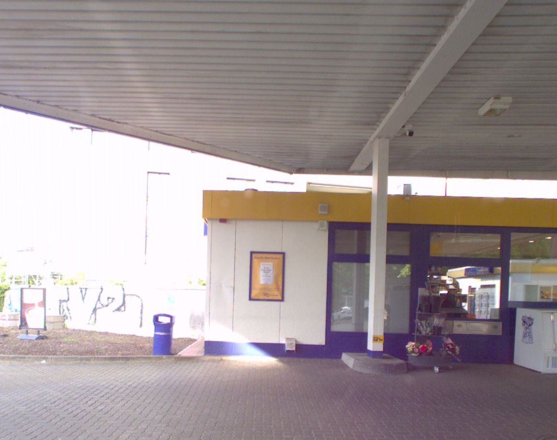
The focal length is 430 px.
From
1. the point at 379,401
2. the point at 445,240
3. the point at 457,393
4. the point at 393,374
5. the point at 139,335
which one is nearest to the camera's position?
the point at 379,401

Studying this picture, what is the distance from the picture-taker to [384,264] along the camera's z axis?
863 centimetres

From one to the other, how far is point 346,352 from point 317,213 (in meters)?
2.95

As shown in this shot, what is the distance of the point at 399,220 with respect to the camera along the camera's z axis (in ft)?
31.5

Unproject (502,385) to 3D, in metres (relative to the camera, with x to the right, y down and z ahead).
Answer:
(3.66, 2.68, 7.09)

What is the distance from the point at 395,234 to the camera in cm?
972

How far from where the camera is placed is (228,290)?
30.2 feet

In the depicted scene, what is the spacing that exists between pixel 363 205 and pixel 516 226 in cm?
324

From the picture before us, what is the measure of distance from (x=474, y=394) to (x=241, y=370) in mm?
3872

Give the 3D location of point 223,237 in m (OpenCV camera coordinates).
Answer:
(-1.21, 0.38, 9.44)

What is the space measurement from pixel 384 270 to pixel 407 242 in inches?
30.7

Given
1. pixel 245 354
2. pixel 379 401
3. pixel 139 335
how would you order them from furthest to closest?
pixel 139 335, pixel 245 354, pixel 379 401

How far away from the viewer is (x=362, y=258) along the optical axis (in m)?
9.51

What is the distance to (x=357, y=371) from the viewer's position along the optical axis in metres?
7.67

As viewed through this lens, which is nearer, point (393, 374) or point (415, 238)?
point (393, 374)

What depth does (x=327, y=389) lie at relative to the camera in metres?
6.55

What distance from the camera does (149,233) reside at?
1554 inches

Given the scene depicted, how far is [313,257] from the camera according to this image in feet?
31.0

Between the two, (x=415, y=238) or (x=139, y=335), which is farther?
(x=139, y=335)

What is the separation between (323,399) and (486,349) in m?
5.11

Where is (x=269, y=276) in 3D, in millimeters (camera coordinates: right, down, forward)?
(-210, 1194, 9269)

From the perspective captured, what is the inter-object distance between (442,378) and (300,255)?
3.65 m

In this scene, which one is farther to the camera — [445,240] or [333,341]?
[445,240]
